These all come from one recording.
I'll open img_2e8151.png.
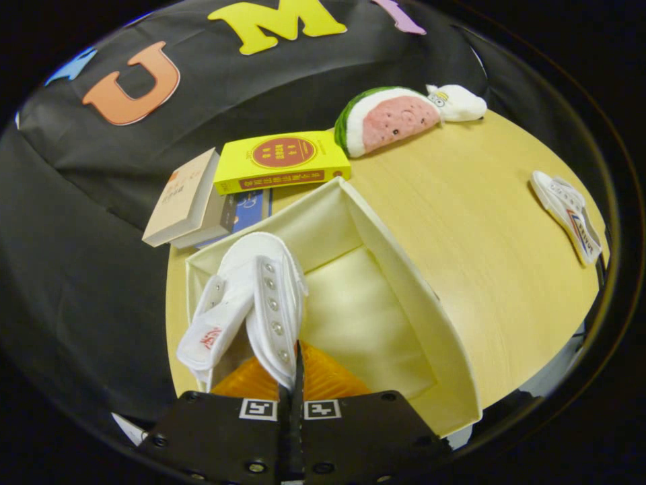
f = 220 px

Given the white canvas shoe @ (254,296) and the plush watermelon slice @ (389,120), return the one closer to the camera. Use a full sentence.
Checking the white canvas shoe @ (254,296) against the plush watermelon slice @ (389,120), the one with less depth is the white canvas shoe.
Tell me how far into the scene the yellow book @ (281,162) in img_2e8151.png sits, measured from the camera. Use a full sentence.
From where the picture was taken, the yellow book @ (281,162) in img_2e8151.png is about 38.6 cm away.
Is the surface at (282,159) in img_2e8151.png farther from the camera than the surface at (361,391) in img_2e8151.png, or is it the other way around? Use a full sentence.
Between the surface at (282,159) in img_2e8151.png and the surface at (361,391) in img_2e8151.png, the more distant from the lens is the surface at (282,159) in img_2e8151.png.
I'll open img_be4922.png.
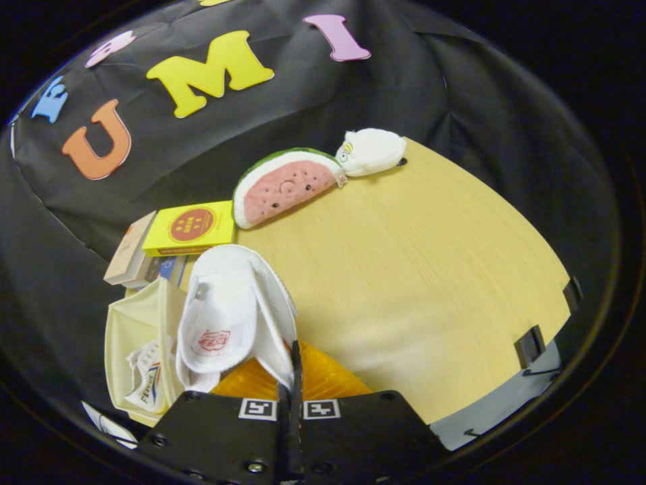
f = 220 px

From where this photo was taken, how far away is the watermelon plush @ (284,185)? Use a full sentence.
The estimated depth of the watermelon plush @ (284,185) from the camera is 48.1 cm.
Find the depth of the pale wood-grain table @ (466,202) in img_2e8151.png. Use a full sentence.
The picture puts the pale wood-grain table @ (466,202) in img_2e8151.png at a depth of 31.6 cm.
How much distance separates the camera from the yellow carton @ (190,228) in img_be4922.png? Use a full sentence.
The z-distance from the camera to the yellow carton @ (190,228) in img_be4922.png is 48.7 cm.
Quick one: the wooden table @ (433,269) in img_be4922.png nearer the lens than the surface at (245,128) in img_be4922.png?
Yes.
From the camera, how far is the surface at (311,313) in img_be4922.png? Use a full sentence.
By my estimate, the surface at (311,313) in img_be4922.png is 34.9 cm from the camera.
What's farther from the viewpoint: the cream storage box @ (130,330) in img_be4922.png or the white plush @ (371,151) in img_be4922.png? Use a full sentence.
Comparing how far the cream storage box @ (130,330) in img_be4922.png and the white plush @ (371,151) in img_be4922.png are from the camera, the farther is the white plush.
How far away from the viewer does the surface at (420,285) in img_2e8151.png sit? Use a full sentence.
The depth of the surface at (420,285) in img_2e8151.png is 13.5 cm.
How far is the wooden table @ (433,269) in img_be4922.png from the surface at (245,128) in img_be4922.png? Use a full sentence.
A straight line from the wooden table @ (433,269) in img_be4922.png to the surface at (245,128) in img_be4922.png would be 69.5 cm long.
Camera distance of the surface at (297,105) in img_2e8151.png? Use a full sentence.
Relative to the camera, the surface at (297,105) in img_2e8151.png sits at a depth of 52.9 cm.
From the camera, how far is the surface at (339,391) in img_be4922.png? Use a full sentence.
From the lens, the surface at (339,391) in img_be4922.png is about 7.7 cm away.
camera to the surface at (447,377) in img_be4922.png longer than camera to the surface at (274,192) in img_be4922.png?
No.
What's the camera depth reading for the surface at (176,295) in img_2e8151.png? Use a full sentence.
The surface at (176,295) in img_2e8151.png lies at roughly 41.3 cm from the camera.
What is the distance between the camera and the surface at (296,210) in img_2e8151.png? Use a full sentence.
From where the picture was taken, the surface at (296,210) in img_2e8151.png is about 20.2 cm away.
